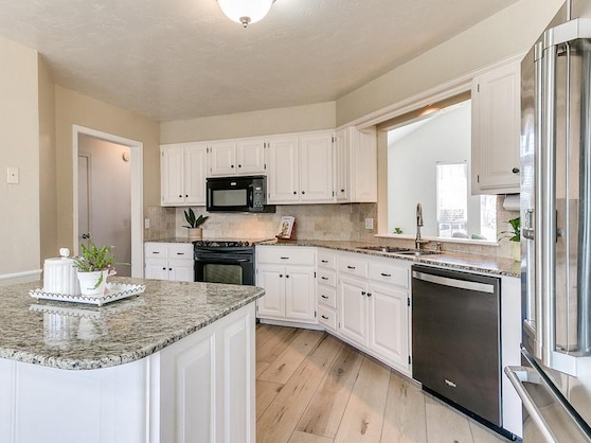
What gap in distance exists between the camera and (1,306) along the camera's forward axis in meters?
1.24

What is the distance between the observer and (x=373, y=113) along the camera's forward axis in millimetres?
3266

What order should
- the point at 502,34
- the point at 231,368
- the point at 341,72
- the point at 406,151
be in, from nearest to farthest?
1. the point at 231,368
2. the point at 502,34
3. the point at 341,72
4. the point at 406,151

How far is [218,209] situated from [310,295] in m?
1.49

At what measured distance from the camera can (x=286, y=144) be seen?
403 centimetres

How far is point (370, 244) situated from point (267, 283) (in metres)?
1.15

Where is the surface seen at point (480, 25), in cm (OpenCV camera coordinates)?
(118, -124, 234)

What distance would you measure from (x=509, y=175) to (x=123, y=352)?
7.08 feet

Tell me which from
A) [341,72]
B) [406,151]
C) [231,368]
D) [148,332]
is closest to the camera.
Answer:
[148,332]

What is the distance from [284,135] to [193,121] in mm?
1294

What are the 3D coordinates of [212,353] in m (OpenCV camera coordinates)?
(-0.27, 0.43, 1.14)

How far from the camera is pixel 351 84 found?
11.2 ft

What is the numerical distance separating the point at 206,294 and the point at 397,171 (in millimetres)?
4608

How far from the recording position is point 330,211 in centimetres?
410

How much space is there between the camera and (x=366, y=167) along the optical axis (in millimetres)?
3640

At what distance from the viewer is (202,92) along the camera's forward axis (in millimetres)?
3572

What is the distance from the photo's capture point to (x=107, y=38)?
245 cm

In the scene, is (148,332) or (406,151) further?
(406,151)

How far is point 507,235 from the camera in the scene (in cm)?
243

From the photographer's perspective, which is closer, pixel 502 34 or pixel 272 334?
pixel 502 34

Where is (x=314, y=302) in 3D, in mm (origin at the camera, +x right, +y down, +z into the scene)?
(185, 826, 3620)

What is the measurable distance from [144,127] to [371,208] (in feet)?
9.46

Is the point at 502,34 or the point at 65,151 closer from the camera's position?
the point at 502,34
